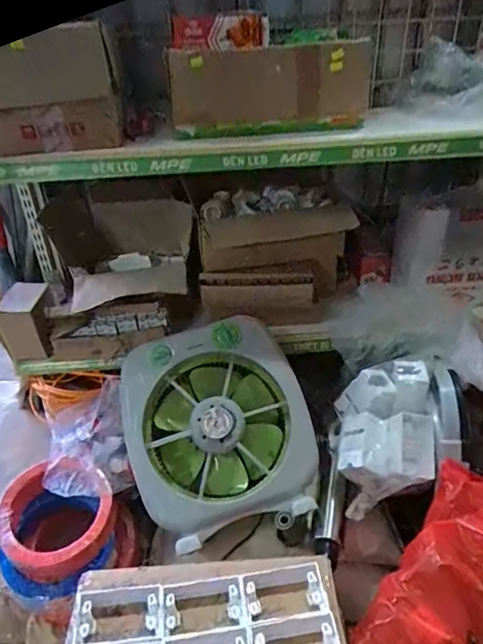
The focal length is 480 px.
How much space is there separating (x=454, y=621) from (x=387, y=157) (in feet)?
2.650

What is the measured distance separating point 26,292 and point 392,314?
34.36 inches

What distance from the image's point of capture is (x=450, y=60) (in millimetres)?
1101

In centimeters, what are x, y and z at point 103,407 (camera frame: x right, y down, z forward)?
(-30.0, 18.4, 103.5)

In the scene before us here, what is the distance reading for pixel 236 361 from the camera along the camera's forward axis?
1.022m

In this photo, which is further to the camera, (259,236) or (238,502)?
(259,236)

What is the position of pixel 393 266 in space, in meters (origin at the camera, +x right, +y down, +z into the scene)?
(0.377, -0.138, 1.185)

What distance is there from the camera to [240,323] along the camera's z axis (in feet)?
3.284

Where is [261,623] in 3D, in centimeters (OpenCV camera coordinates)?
(3.0, 43.5, 69.0)

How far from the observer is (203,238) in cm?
104.0

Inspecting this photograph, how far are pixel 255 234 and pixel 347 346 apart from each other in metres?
0.330

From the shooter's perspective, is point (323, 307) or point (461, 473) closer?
point (461, 473)

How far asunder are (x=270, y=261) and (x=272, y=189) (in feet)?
0.572

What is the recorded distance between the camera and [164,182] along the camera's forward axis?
124.1 cm

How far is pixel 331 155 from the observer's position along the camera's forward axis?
0.913 meters

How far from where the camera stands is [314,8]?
3.685 feet

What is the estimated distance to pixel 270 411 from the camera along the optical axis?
3.233 ft

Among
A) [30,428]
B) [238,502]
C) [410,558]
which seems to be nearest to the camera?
[410,558]

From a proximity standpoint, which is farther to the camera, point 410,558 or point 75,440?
point 75,440

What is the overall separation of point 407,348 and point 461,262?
0.237 meters

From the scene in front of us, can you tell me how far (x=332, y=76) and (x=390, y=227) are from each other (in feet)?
1.458

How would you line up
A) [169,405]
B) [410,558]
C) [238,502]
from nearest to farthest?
[410,558]
[238,502]
[169,405]

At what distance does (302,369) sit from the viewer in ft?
3.703
